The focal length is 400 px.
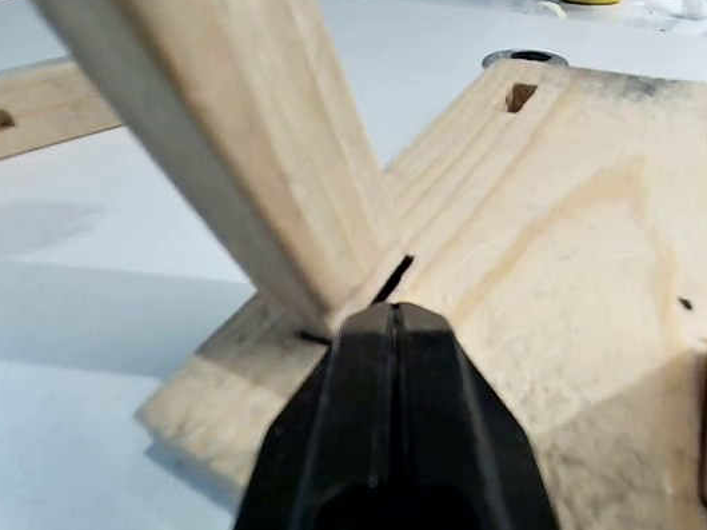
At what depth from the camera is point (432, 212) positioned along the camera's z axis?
0.134 m

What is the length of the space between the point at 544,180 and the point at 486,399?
0.344 ft

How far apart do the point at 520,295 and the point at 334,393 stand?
6.5 cm

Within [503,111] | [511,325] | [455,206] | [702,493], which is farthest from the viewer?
[503,111]

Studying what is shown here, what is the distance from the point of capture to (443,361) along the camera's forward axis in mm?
66

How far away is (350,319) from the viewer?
8.2cm

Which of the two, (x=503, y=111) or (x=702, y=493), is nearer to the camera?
(x=702, y=493)

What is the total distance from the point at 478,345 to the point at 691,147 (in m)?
0.125

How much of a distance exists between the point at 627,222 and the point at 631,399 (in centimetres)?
6.4

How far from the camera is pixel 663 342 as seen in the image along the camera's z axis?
90mm

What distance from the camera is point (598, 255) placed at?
4.44 inches

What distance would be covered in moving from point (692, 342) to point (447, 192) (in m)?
0.083

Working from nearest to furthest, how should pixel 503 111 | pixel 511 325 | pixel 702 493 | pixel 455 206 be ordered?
pixel 702 493 < pixel 511 325 < pixel 455 206 < pixel 503 111

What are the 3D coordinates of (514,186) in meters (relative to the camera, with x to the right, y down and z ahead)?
(0.056, -0.027, 0.140)

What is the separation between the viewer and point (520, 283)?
10.8 cm

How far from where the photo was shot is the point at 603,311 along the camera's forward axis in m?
0.099

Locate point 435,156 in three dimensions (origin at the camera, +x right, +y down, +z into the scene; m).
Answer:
(0.032, -0.042, 0.160)

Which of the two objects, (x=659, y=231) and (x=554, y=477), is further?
(x=659, y=231)

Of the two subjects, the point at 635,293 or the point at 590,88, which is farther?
the point at 590,88

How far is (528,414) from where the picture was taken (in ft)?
0.267

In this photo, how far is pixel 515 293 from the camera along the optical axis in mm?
106

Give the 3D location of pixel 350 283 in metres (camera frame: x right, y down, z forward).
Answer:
(-0.001, 0.005, 0.100)

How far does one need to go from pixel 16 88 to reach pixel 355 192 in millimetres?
245
